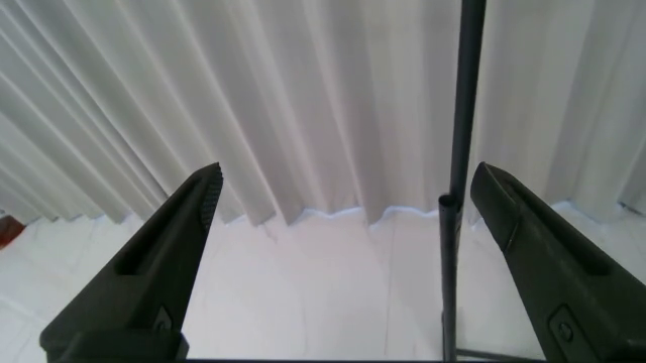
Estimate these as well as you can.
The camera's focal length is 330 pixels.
Q: Report the depth value at the surface at (534,166). Give it in centimeters. Tell me briefly.
A: Roughly 109.8 centimetres from the viewpoint.
Q: What's the 3D distance the surface at (481,253) to the surface at (534,166) (centimeters)? Answer in a sentence.
A: That's roughly 35.0 centimetres.
Q: Of the surface at (358,230) and the surface at (481,253), is the latter farther from the camera? (Y/N)
A: N
Q: How far would I have to move to get from the surface at (290,310) to the surface at (358,230) in a straight line (centimeters)? Tell me briefly.
A: Roughly 41.4 centimetres in a straight line.
Q: Can you tell me which is farther away, the surface at (290,310) or the surface at (530,100)? Answer in a sentence.
A: It's the surface at (290,310).
Q: depth from camera for the surface at (216,94)
Give it in centimeters. Tell me briefly.
A: 109.2 centimetres from the camera.
